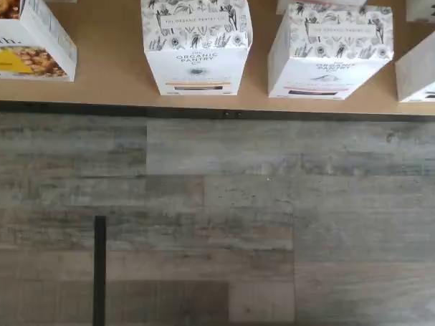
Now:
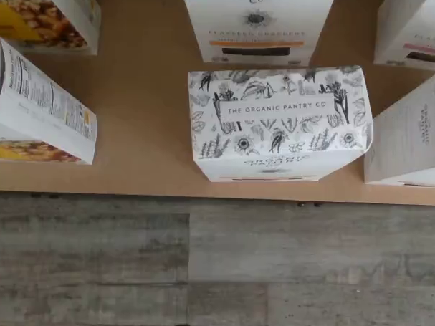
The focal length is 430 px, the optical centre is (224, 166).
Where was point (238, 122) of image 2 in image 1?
[171, 28]
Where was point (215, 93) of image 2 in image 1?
[157, 10]
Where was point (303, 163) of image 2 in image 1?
[215, 62]
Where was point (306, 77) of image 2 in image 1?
[212, 1]
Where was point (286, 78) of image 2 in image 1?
[200, 2]
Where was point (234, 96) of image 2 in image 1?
[169, 12]
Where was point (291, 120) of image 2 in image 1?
[203, 28]
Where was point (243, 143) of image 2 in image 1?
[174, 41]
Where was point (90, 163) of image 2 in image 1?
[72, 81]
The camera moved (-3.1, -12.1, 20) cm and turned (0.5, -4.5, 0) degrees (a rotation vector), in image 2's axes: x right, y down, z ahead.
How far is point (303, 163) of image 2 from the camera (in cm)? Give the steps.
In image 1: (215, 62)
Lens distortion: small
With the camera's turn undone = (215, 62) rotated by (-0.5, 4.5, 0) degrees = (249, 66)
Parallax in y = 66 − 163 = -97 px
Pixels from centre = 66 − 166 = -100 px
Depth = (focal length × move down − pixels from centre × move ahead) / parallax = (430 × (-12.1) − (-100) × 20) / (-97) = (-5203 − (-2000)) / (-97) = -3203 / (-97) = 33.0 cm
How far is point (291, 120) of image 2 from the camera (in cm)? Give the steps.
In image 1: (203, 28)
Lens distortion: small
With the camera's turn undone = (203, 28) rotated by (-0.5, 4.5, 0) degrees = (237, 32)
Parallax in y = 32 − 120 = -88 px
Pixels from centre = 32 − 166 = -134 px
Depth = (focal length × move down − pixels from centre × move ahead) / parallax = (430 × (-12.1) − (-134) × 20) / (-88) = (-5203 − (-2680)) / (-88) = -2523 / (-88) = 28.7 cm
